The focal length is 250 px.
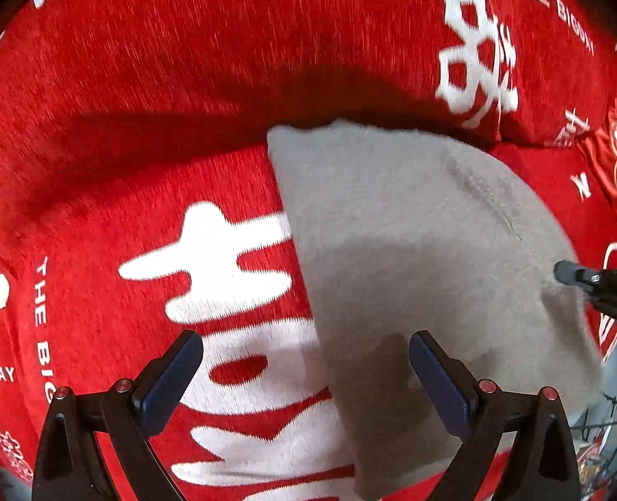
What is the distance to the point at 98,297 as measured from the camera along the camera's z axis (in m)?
0.18

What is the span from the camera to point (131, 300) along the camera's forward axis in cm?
17.8

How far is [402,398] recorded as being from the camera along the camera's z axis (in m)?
0.13

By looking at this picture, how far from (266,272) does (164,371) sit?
0.12 meters

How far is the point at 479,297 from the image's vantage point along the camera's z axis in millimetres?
147

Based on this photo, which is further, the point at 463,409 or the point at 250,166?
the point at 250,166

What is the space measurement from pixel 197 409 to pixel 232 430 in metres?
0.03

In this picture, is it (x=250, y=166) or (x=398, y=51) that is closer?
(x=398, y=51)

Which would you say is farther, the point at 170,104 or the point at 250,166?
the point at 250,166

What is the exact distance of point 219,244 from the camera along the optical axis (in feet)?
0.64

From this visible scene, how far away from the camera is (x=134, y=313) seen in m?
0.17

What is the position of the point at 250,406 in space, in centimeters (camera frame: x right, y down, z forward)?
(-4.2, 11.3, 15.7)

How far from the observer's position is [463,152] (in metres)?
0.21

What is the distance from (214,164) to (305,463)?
26.8 cm

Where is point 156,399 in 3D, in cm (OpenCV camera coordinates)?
(-5.2, 5.1, 6.4)

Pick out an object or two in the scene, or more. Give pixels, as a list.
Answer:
- red sofa cover (139, 176)

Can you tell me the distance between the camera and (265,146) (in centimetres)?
22.5

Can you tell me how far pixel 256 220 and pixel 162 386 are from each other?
0.499 ft
